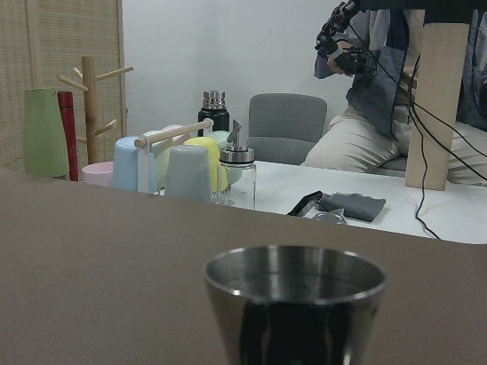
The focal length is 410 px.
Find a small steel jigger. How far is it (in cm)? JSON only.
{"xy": [295, 309], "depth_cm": 19.2}
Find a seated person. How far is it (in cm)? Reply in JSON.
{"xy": [378, 95], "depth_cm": 137.8}
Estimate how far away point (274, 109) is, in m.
2.296
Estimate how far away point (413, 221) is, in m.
0.810
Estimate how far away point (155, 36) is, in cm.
256.2
